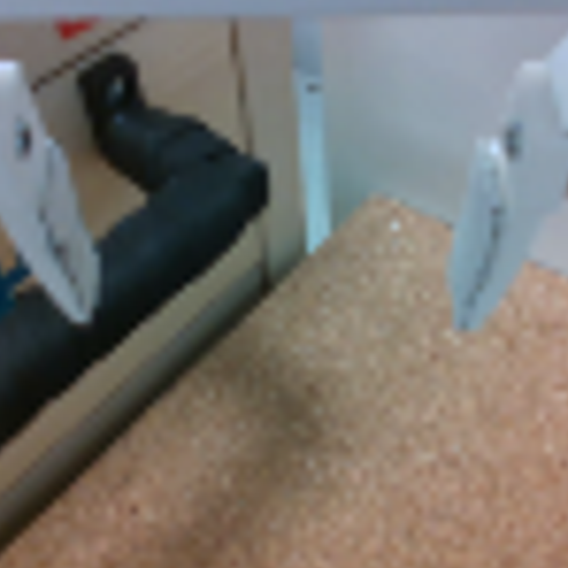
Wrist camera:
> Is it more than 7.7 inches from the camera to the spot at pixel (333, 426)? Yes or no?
yes
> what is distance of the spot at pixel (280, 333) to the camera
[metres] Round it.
0.43 metres
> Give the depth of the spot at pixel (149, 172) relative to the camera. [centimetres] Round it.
30 centimetres
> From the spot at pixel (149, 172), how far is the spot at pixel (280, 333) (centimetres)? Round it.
15 centimetres
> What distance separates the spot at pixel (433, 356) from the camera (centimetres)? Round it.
41 centimetres
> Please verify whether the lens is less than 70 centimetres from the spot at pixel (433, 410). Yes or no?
yes
